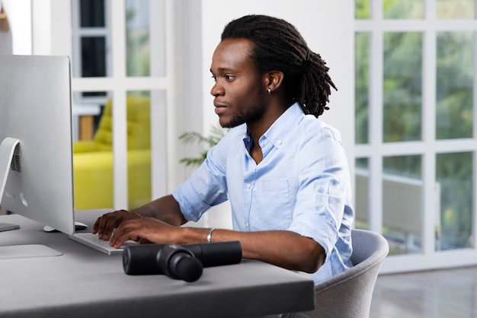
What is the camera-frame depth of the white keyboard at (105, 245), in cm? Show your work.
Opposite edges: (74, 233), (136, 245)
Real size across the view ≈ 14.1 cm
Size in the image = sqrt((136 - 74)^2 + (245 - 233)^2) = 63 px
Focal length ≈ 1310 px
Distance from the camera = focal length * real size / size in the image = 1310 * 14.1 / 63 = 293.2 cm
